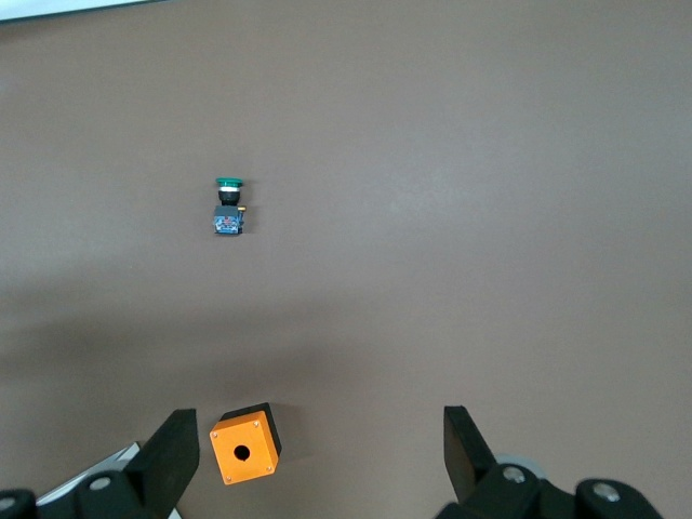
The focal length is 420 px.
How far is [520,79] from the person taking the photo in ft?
1.923

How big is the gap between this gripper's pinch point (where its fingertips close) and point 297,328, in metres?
0.462

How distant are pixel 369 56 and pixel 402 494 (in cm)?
65.0

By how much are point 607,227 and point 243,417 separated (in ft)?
1.928

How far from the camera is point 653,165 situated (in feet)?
1.938

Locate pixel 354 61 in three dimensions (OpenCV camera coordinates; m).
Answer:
(0.008, -0.283, 0.589)

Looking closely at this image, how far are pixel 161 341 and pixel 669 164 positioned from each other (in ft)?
2.567

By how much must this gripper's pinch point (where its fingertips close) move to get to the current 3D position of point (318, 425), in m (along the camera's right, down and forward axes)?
(-0.035, 0.188, 0.466)

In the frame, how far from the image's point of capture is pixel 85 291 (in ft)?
2.041

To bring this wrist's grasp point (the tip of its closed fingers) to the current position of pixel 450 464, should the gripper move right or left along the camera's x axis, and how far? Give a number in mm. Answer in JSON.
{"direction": "right", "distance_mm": 45}

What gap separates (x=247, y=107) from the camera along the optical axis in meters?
0.598

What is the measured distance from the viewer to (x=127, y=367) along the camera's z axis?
62.9 centimetres

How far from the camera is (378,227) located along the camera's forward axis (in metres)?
0.607

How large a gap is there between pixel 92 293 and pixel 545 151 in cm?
69.6

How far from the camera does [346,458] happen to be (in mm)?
633

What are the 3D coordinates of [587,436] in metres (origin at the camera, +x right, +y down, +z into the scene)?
(0.359, 0.263, 0.622)

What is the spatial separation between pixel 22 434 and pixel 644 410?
0.946 metres

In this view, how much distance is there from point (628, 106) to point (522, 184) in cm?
18.3

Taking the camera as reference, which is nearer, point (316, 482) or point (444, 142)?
point (444, 142)

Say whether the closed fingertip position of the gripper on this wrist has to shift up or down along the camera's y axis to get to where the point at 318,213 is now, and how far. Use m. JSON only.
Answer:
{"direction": "up", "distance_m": 0.129}

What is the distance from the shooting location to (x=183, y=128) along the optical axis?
60.2cm

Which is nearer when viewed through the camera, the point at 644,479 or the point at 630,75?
the point at 630,75

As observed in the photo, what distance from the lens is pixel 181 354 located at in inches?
24.65

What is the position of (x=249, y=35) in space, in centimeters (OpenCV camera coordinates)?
(-14.1, -32.1, 59.0)
